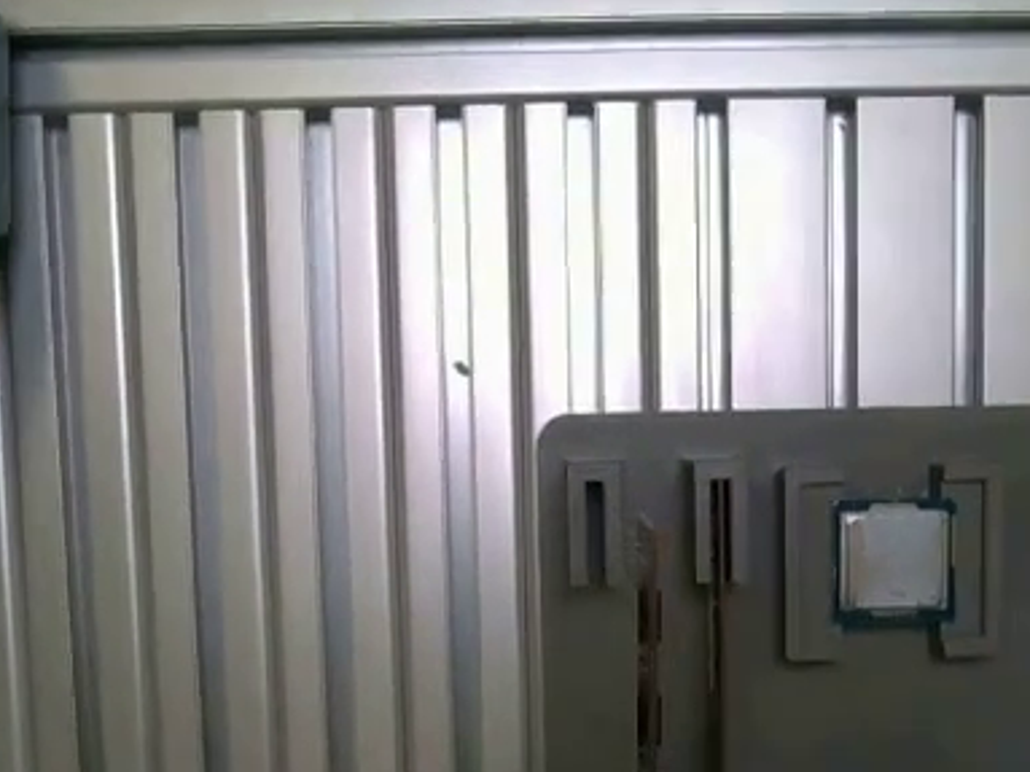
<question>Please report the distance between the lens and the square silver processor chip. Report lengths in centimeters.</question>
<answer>31.1 cm.</answer>
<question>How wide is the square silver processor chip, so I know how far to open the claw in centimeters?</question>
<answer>3.3 cm.</answer>
